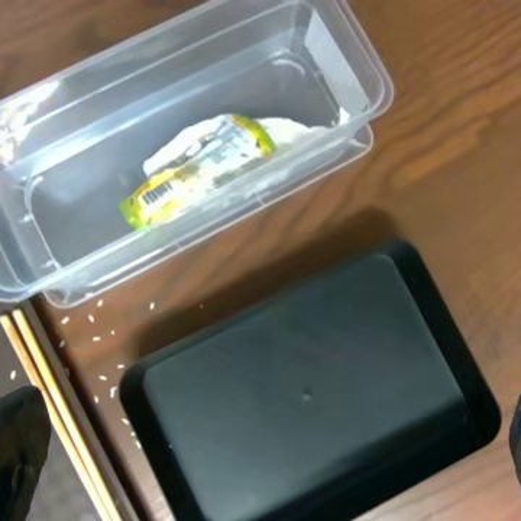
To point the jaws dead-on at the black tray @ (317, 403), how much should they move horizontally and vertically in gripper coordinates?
It's 3.7 cm to the right and 21.2 cm down in the gripper's frame.
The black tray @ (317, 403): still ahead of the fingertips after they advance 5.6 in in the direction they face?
yep
